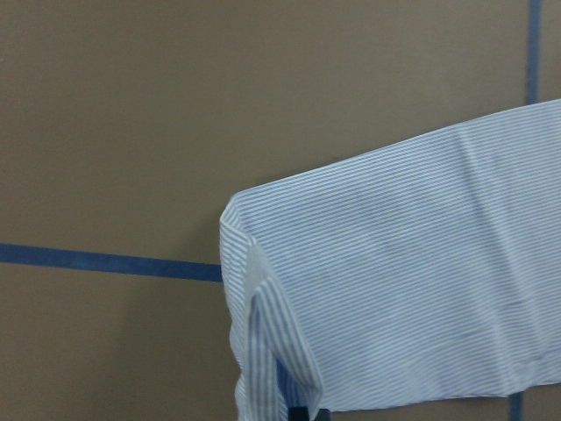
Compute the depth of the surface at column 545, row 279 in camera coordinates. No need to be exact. Estimated at 0.27 meters.
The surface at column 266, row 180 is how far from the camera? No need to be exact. About 0.25 meters from the camera.
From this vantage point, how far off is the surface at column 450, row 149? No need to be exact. Somewhere near 0.27 meters.
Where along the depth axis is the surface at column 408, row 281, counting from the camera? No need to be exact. Its depth is about 0.26 meters.
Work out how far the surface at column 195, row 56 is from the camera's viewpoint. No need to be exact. Depth: 0.25 meters.
